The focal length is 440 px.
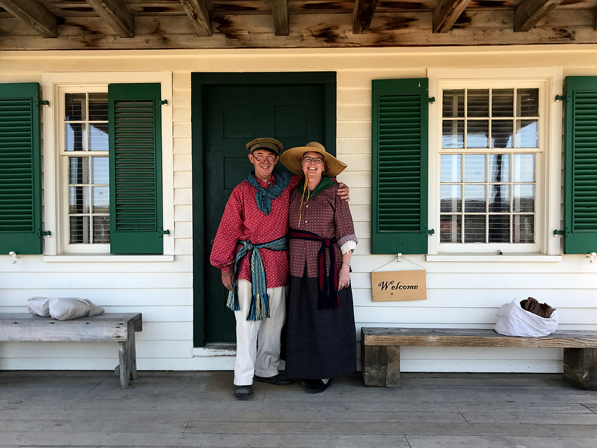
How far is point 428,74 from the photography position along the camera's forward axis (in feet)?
11.4

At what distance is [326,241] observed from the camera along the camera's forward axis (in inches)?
120

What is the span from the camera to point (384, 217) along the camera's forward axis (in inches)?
136

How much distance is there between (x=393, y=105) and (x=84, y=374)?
326 centimetres

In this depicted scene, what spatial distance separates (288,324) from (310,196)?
92 centimetres

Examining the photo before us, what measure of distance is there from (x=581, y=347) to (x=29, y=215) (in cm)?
428

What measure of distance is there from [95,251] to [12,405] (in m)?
1.25

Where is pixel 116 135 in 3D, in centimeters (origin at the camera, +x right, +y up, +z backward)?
(-145, 70, -342)

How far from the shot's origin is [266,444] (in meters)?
2.43

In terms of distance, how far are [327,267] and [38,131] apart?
2.53 metres

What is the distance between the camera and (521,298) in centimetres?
351

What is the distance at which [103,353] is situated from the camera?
3.51 metres

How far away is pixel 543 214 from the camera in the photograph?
3.54 meters

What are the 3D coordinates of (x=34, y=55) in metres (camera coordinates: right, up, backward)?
(-2.13, 1.35, -3.44)

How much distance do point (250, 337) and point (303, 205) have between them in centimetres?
100

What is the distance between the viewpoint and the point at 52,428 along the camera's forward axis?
257 cm

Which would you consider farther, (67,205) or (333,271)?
(67,205)

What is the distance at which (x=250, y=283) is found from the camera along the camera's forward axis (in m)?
3.06

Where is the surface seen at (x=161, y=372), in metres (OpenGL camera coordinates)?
(-1.11, -1.20, -3.49)

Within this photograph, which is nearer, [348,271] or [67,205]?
[348,271]
